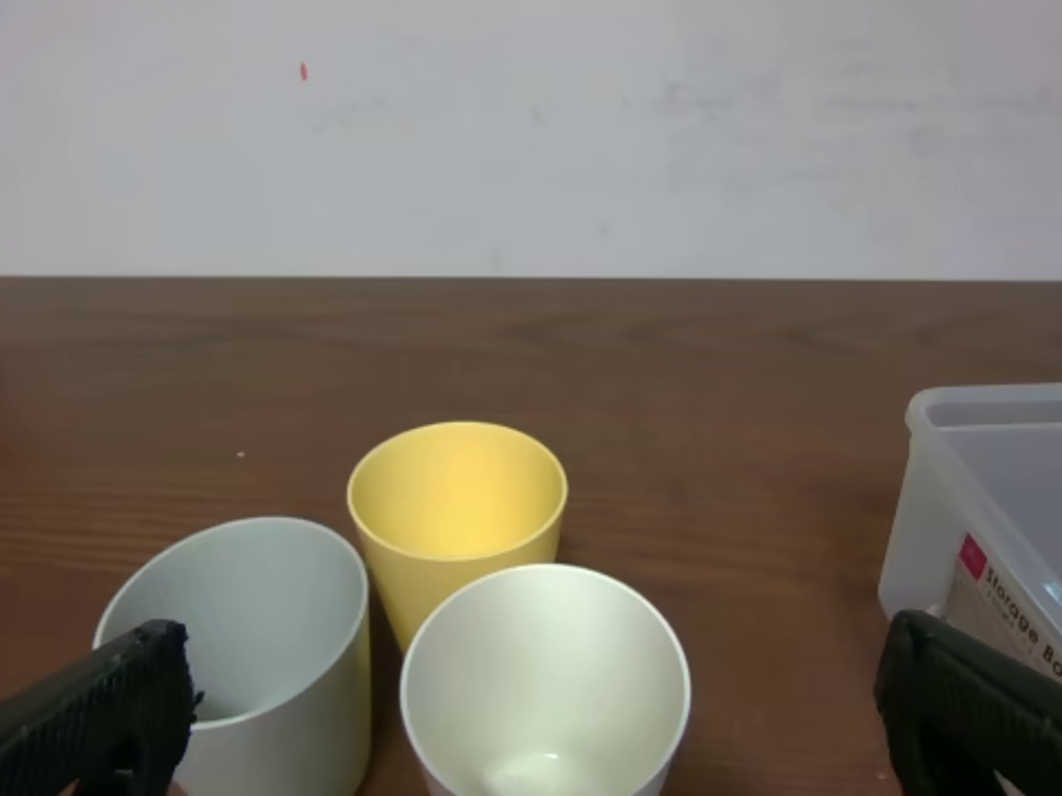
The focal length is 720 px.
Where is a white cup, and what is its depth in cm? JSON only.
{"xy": [547, 686], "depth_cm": 23.6}
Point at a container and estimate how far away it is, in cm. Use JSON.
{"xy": [1058, 520], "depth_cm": 29.9}
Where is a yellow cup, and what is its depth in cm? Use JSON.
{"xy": [459, 487], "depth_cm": 29.5}
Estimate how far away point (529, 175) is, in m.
0.558
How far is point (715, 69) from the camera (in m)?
0.509
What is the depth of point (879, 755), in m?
0.256
